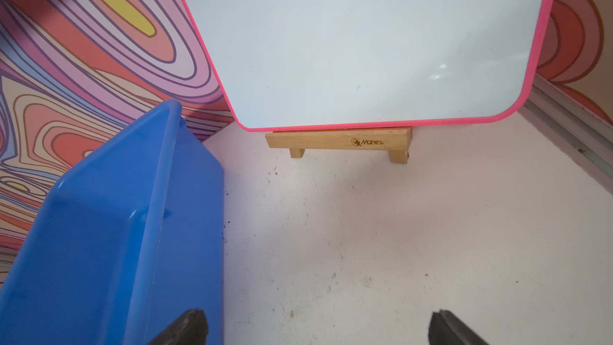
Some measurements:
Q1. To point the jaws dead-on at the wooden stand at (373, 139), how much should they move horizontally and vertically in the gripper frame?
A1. Right by 2.1 inches; up by 0.9 inches.

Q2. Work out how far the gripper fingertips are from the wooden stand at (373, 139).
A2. 7.8 inches.

